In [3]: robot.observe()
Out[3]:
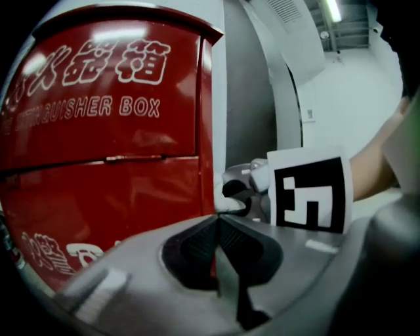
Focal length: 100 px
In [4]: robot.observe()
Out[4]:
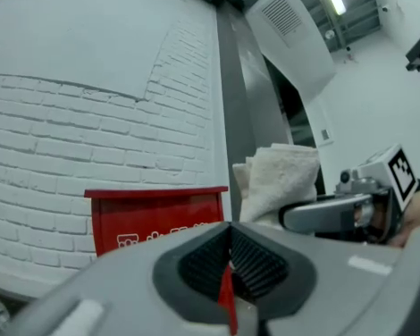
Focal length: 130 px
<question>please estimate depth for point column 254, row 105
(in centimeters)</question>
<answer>65.0</answer>
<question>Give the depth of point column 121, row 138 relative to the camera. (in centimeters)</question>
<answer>48.9</answer>
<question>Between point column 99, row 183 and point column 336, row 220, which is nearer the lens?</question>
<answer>point column 336, row 220</answer>
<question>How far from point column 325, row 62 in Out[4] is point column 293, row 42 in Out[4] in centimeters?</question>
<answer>96.1</answer>
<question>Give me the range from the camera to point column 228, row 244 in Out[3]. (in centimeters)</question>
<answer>8.9</answer>
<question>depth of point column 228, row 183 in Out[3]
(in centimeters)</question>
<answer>15.4</answer>
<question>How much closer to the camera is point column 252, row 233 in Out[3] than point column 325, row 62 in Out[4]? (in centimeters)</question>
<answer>167.8</answer>
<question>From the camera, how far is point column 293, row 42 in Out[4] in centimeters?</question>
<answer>155.2</answer>
